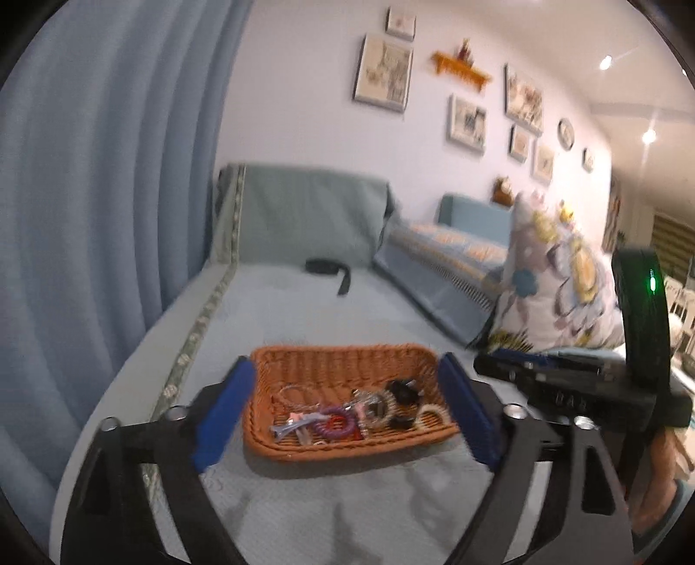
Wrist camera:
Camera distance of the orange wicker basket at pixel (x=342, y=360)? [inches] About 15.8 inches
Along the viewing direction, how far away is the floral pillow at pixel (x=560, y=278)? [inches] About 17.5 inches
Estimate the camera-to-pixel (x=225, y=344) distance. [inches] About 18.7 inches
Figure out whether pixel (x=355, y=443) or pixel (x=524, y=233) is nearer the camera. Pixel (x=355, y=443)
